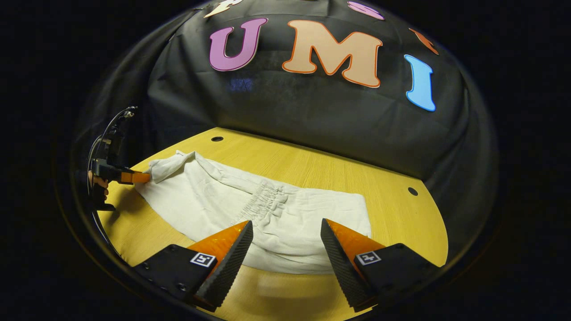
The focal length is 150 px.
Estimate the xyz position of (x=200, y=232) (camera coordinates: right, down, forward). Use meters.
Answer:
(-0.154, 0.141, 0.196)

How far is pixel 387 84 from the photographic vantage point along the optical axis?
343mm

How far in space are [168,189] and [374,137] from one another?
2.321 ft

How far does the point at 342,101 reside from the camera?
447 millimetres

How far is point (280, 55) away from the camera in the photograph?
1.196ft

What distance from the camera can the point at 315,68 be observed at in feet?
1.259

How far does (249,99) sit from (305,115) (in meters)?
0.243

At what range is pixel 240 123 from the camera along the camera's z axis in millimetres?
618

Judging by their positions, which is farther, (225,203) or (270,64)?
(270,64)

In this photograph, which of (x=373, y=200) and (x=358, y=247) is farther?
(x=373, y=200)

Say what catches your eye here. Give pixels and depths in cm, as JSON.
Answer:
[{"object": "bench", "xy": [392, 218], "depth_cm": 28.5}, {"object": "trousers", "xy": [250, 209], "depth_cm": 23.9}, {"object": "gathered waistband", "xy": [265, 200], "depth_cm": 26.2}]

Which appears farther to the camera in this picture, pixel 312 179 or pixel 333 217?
pixel 312 179

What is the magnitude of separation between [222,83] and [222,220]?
589 mm

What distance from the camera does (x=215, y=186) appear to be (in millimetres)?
312

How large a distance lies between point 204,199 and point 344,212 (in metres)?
0.303

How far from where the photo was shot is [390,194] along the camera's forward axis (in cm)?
37.8

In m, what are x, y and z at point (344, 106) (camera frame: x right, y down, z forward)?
(0.212, -0.239, 0.456)

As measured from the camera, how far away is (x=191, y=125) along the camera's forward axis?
0.651m
